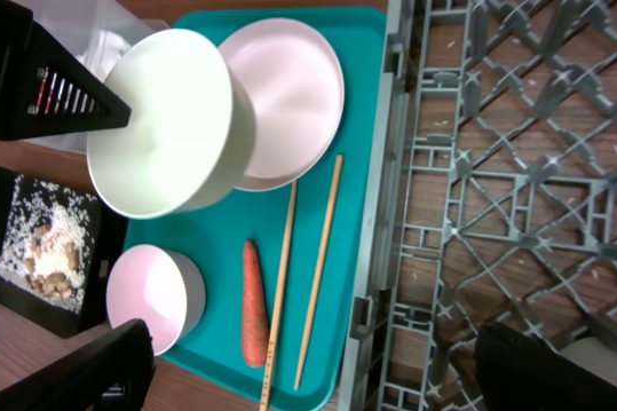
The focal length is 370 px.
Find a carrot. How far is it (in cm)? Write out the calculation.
Location: (254, 324)
Edge pixels: (255, 250), (255, 366)
Size in pixels = 366 − 250 = 116 px
Physical size ≈ 11.7 cm
Distance from the camera = focal length × physical size ÷ size in pixels = 370 × 11.7 ÷ 116 = 37.3 cm
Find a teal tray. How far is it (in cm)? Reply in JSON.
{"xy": [206, 234], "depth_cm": 43.2}
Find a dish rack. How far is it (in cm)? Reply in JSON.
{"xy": [521, 234], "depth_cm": 29.5}
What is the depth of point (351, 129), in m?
0.372
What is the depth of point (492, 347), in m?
0.087
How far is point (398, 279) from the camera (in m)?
0.338
